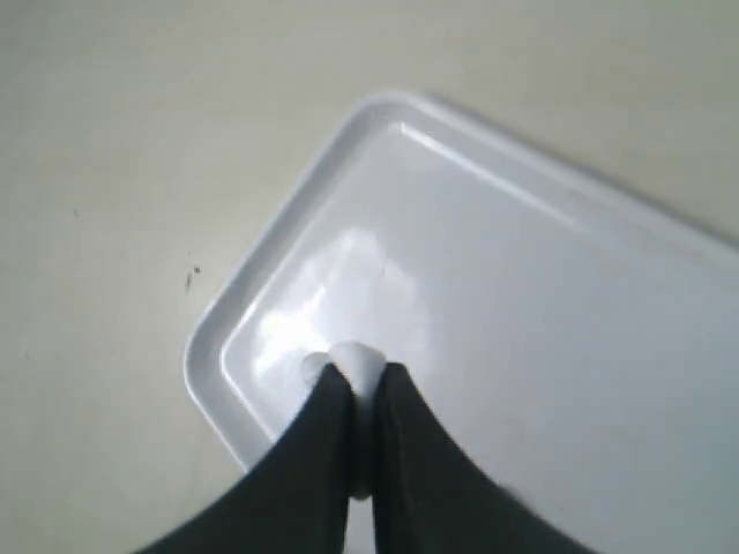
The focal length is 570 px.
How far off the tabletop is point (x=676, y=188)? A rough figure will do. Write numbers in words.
Zero centimetres.
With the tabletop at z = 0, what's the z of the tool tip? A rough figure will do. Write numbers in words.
Twelve centimetres.
